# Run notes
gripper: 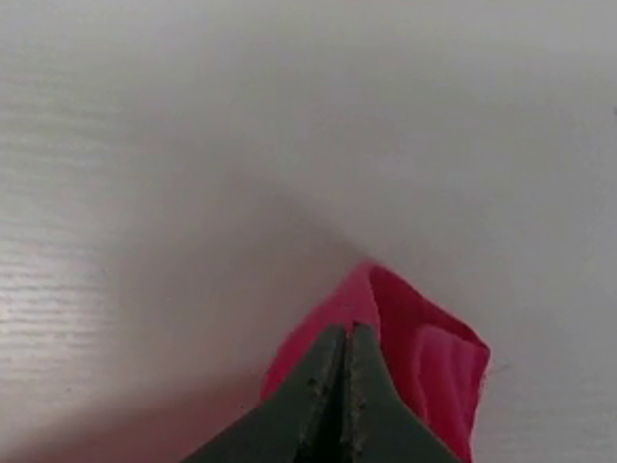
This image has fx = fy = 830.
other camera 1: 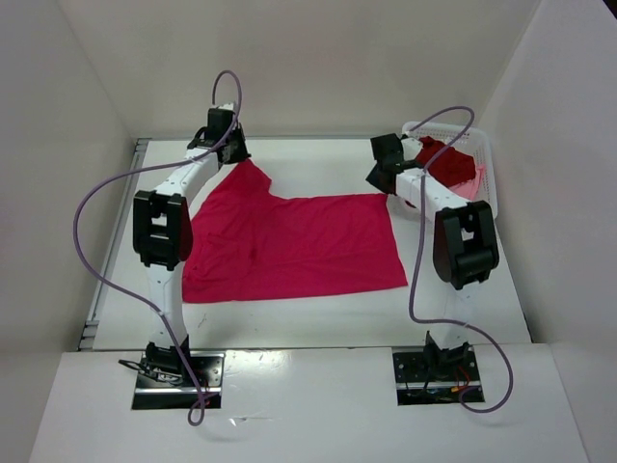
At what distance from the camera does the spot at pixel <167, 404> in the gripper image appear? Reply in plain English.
The depth is 9.8 inches.
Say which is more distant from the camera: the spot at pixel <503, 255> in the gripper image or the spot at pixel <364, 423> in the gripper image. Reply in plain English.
The spot at pixel <503, 255> in the gripper image.
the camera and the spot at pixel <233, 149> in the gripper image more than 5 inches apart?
yes
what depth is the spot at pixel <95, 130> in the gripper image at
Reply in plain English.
9.6 inches or so.
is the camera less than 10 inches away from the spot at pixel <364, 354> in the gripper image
yes
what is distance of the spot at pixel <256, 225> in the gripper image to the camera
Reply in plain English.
The depth is 9.9 inches.
